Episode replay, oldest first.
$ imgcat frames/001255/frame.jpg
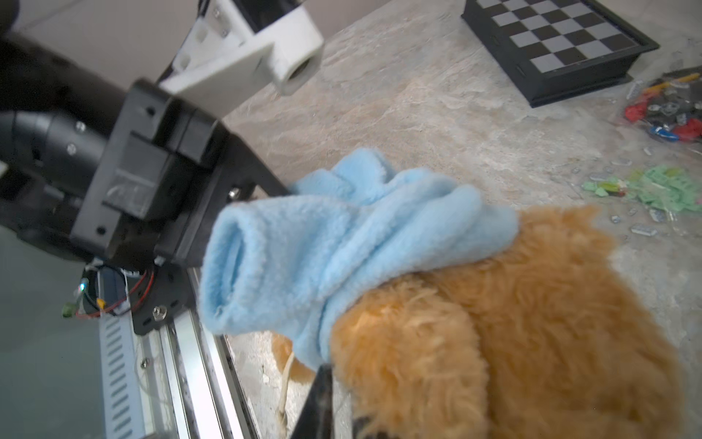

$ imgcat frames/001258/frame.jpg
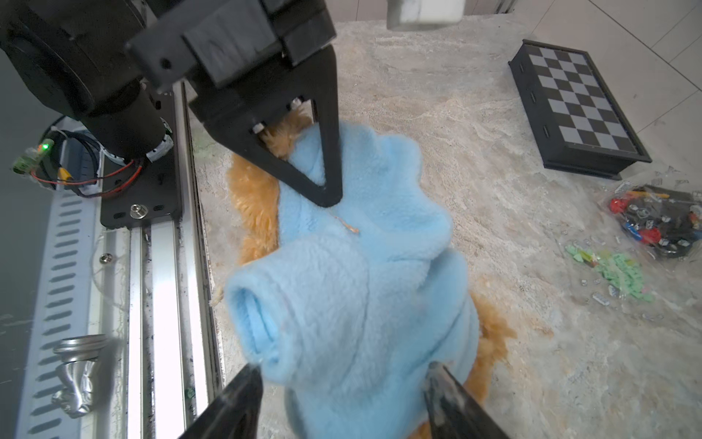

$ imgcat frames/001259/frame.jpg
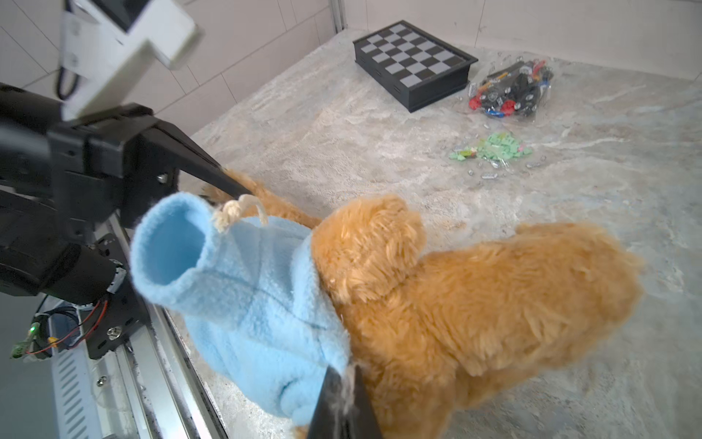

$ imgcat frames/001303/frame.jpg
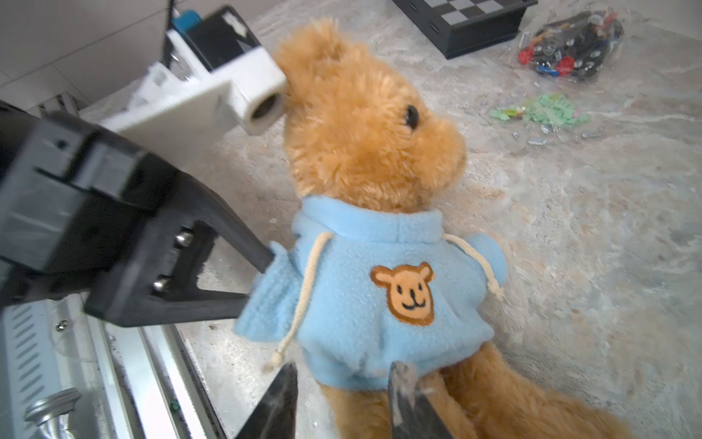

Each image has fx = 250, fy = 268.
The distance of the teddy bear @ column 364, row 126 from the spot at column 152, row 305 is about 13 cm.
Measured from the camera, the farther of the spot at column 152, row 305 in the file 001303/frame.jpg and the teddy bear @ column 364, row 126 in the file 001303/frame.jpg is the teddy bear @ column 364, row 126 in the file 001303/frame.jpg.
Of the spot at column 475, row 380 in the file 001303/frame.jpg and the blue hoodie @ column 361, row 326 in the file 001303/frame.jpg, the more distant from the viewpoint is the spot at column 475, row 380 in the file 001303/frame.jpg.
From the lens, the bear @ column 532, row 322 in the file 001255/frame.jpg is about 9 cm away.
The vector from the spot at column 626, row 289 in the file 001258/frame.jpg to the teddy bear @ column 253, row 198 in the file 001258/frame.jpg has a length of 42 cm.
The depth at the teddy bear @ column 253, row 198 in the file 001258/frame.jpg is 15 cm.
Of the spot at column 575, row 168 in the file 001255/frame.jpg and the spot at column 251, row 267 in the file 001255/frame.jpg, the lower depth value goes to the spot at column 251, row 267 in the file 001255/frame.jpg.
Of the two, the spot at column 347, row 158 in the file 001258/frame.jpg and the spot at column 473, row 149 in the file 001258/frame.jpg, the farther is the spot at column 473, row 149 in the file 001258/frame.jpg.
